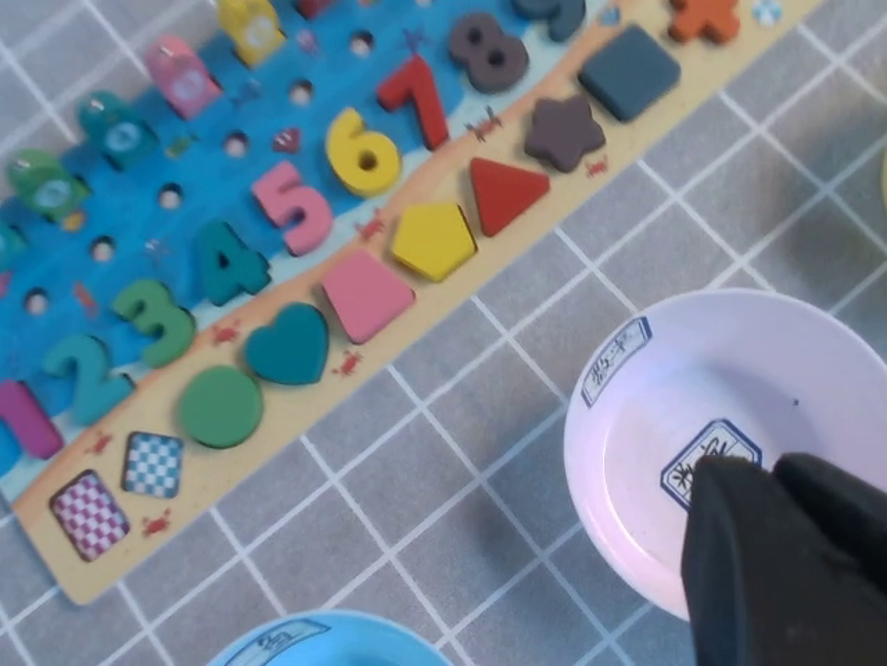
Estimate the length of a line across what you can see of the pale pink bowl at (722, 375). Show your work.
True span ≈ 11.8 cm
Edge pixels: (580, 519), (861, 338)
Span in the image = sqrt((861 - 580)^2 + (519 - 338)^2) = 334 px
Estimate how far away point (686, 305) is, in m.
0.315
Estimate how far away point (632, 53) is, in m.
0.382
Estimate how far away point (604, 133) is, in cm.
38.0
